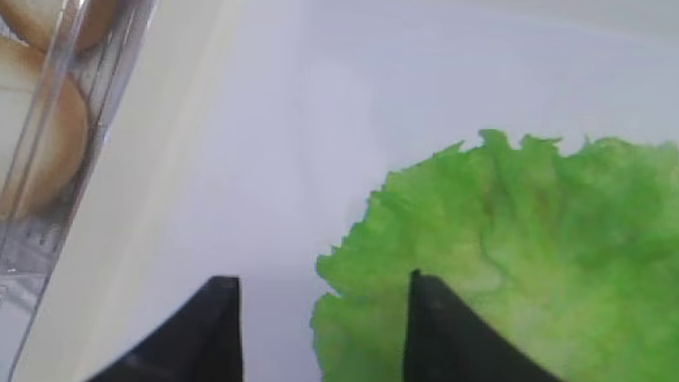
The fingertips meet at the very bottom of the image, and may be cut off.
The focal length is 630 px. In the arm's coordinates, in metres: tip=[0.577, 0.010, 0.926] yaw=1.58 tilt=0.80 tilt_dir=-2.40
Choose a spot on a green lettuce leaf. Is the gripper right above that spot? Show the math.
Green lettuce leaf: pixel (597, 254)
Spot straight below the gripper: (486, 348)
Gap right in the picture: about 0.036 m
Gap up in the picture: about 0.025 m
Picture right, in the arm's axes = (cos(yaw), sin(yaw)) = (cos(1.58), sin(1.58)) = (-0.009, 1.000)
Picture up, in the arm's axes = (-sin(yaw), cos(yaw)) = (-1.000, -0.009)
Move = gap right * picture right + gap up * picture up = 0.036 * (-0.009, 1.000) + 0.025 * (-1.000, -0.009) = (-0.025, 0.036) m
New position = tip + move = (0.577, 0.010) + (-0.025, 0.036) = (0.552, 0.046) m
Length of the move = sqrt((-0.025)^2 + 0.036^2) = 0.044 m
Lined up (within 0.02 m)? 0.044 >= 0.02, so no
